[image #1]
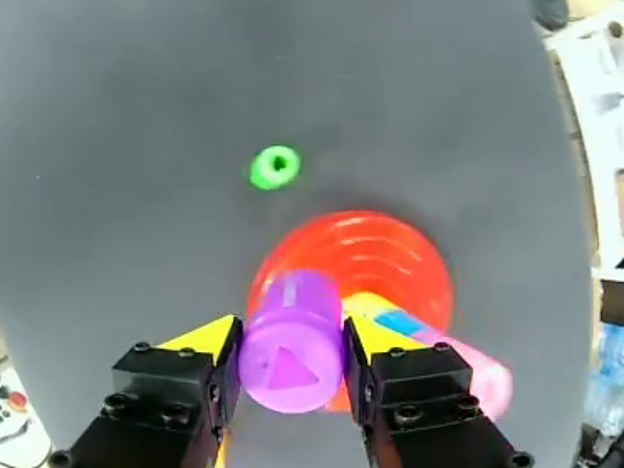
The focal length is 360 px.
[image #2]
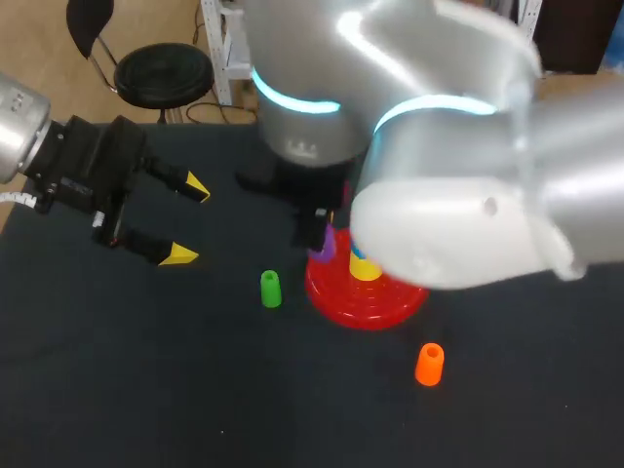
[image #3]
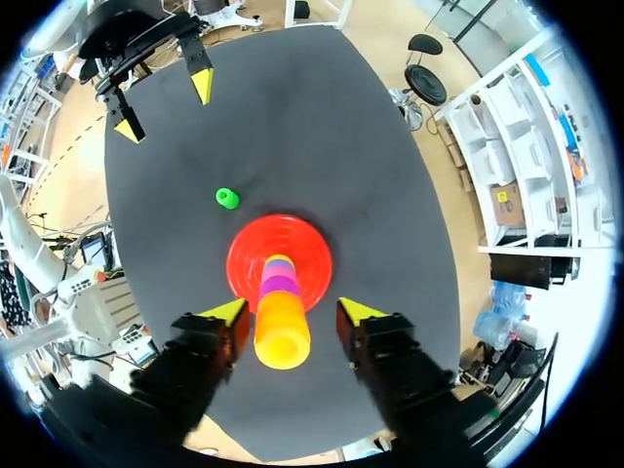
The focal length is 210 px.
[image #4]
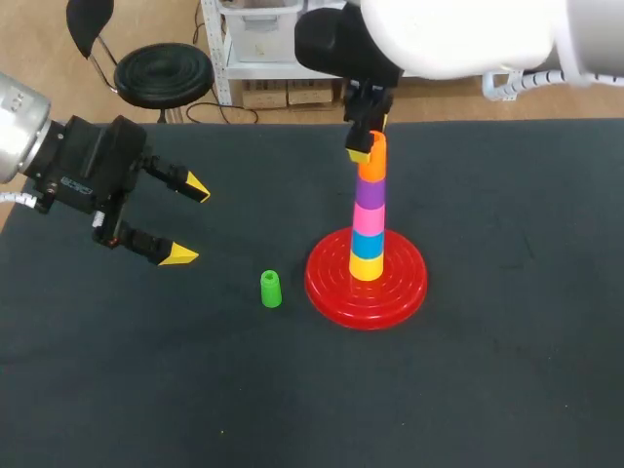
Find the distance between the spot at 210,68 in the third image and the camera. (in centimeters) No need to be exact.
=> The depth is 14cm.
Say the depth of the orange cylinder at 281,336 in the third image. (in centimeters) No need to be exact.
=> Looks like 9cm.
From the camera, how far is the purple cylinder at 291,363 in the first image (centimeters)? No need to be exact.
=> Around 9cm.
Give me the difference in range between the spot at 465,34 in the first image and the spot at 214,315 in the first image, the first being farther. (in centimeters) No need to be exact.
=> Estimated 4cm.
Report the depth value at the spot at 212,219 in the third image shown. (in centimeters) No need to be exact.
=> It's 33cm away.
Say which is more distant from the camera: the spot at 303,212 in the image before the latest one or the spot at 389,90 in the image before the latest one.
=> I'd go with the spot at 389,90 in the image before the latest one.
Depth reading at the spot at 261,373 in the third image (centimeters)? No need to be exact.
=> The camera is 32cm from the spot at 261,373 in the third image.
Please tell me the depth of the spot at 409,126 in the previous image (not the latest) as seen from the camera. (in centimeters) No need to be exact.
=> The depth is 115cm.
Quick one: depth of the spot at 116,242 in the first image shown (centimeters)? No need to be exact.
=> Its depth is about 25cm.
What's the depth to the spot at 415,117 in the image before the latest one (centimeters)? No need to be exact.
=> Its depth is about 116cm.
